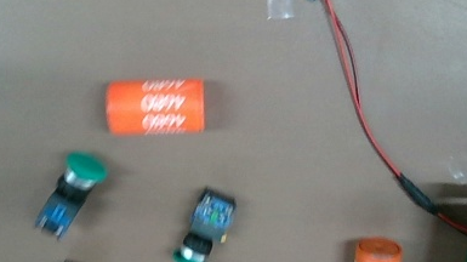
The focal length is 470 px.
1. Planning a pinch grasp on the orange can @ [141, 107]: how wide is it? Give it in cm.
Something like 5 cm.
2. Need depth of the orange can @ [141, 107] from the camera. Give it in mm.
Around 397 mm.
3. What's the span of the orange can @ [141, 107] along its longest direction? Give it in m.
Approximately 0.08 m.
